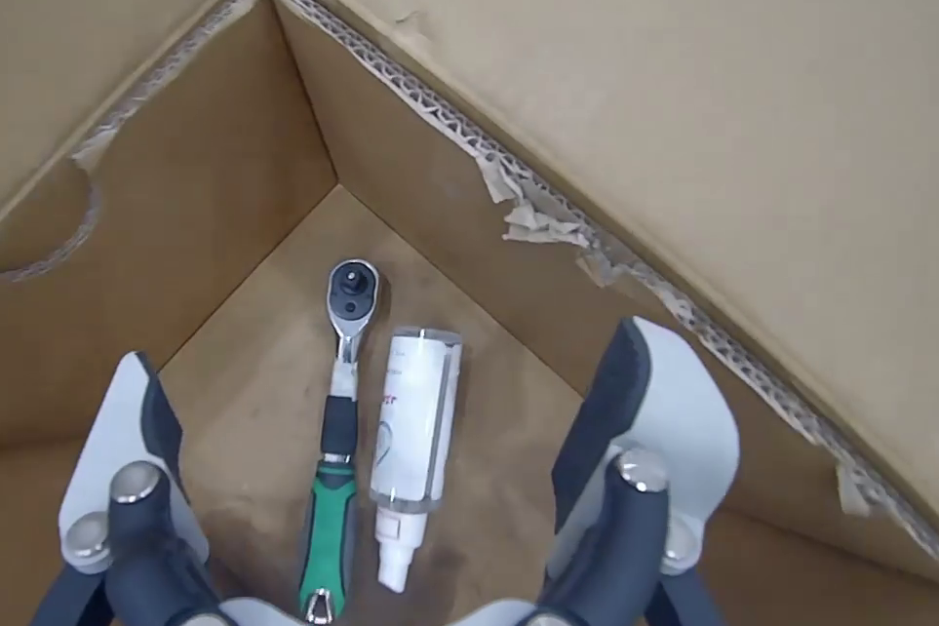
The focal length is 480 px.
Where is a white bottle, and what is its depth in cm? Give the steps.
Location: (415, 418)
Edges: (392, 590), (428, 329)
Size in the image = √((428 - 392)² + (590 - 329)²) = 263 px
Real size ≈ 14.1 cm
Distance = focal length · real size / size in the image = 480 · 14.1 / 263 = 25.7 cm
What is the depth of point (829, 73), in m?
0.124
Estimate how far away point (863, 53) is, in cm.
12.2
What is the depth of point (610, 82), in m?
0.133
